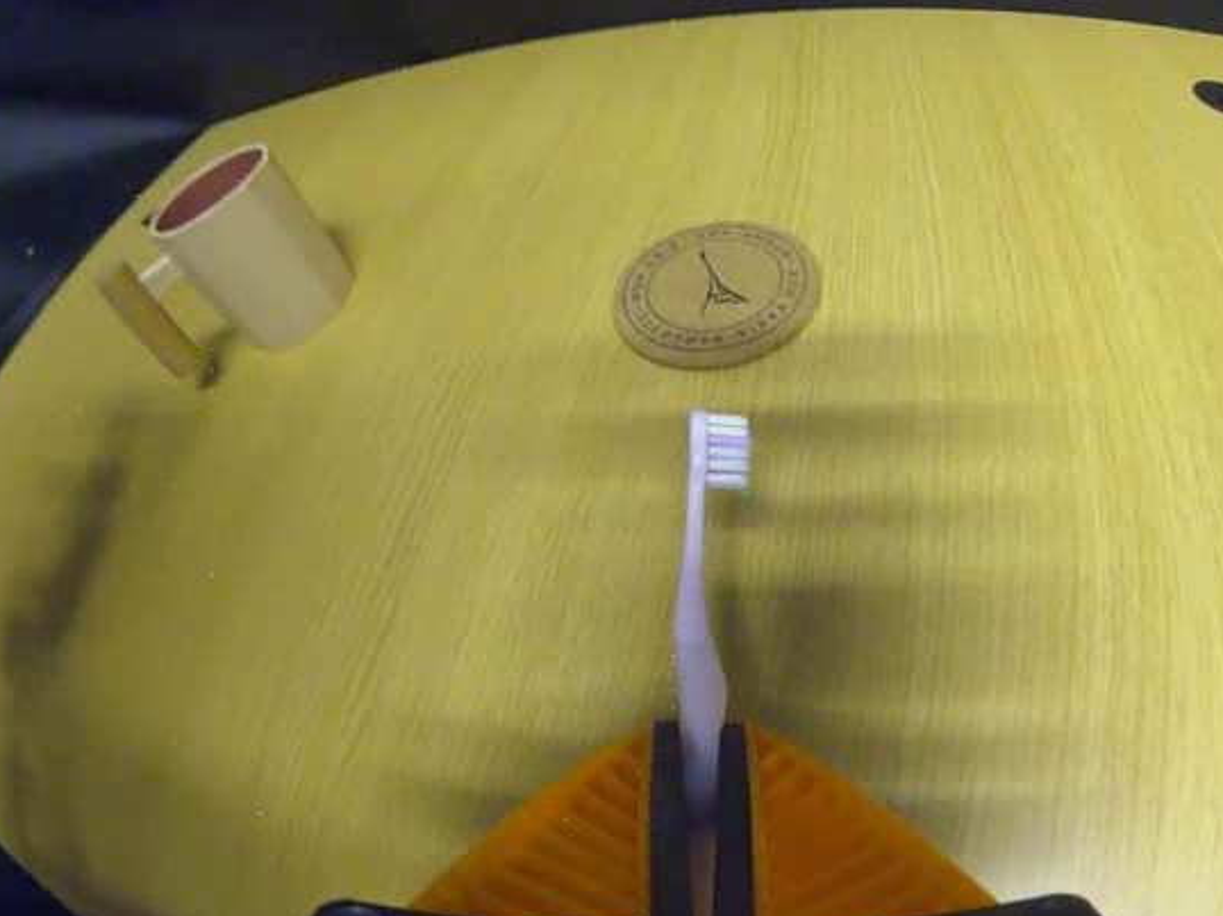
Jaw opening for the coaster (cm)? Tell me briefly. 9.4 cm, roughly.
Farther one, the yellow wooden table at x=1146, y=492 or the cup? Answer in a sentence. The more distant is the cup.
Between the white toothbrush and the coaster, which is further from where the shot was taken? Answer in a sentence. That would be the coaster.
